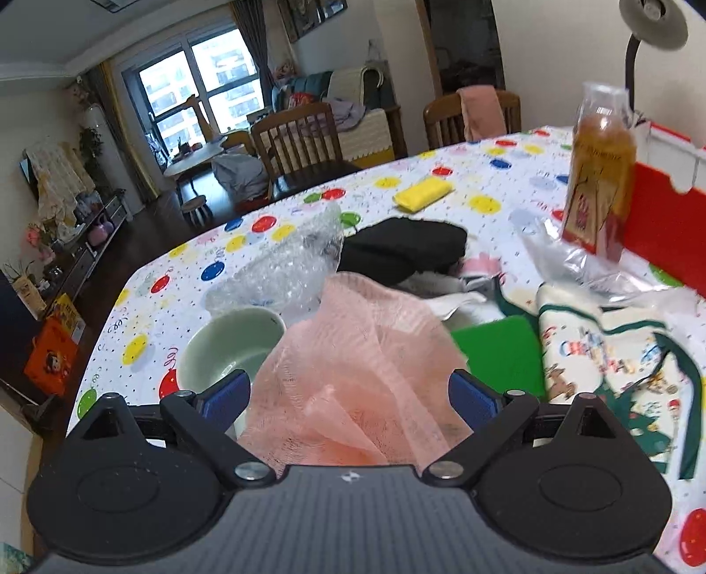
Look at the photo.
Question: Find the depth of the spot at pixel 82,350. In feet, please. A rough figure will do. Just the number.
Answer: 5

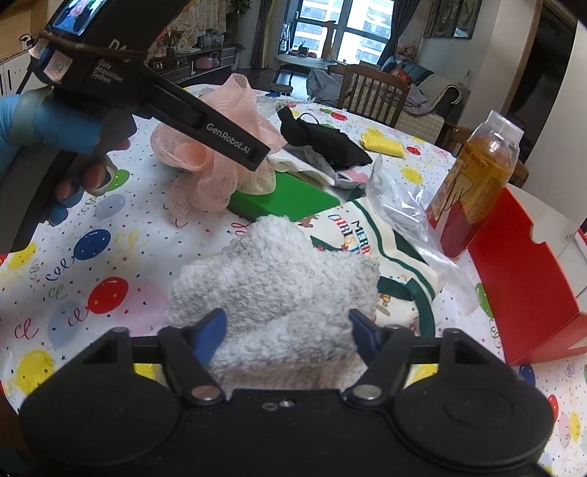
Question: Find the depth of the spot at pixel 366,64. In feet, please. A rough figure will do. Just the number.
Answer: 12

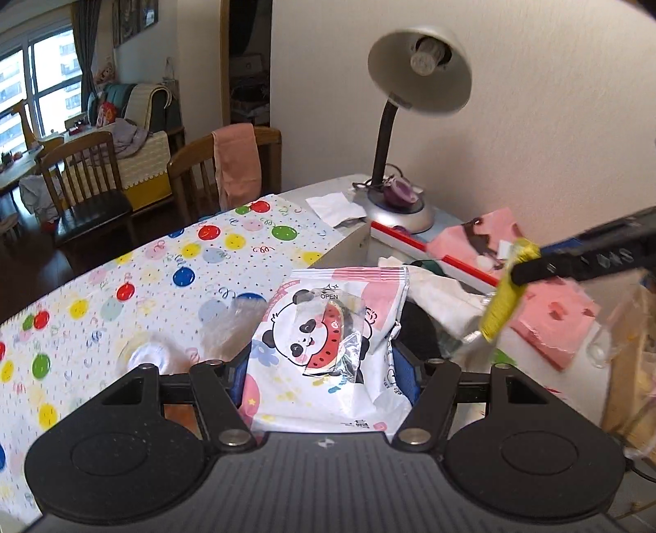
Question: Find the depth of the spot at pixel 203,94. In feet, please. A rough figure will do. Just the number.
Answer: 5

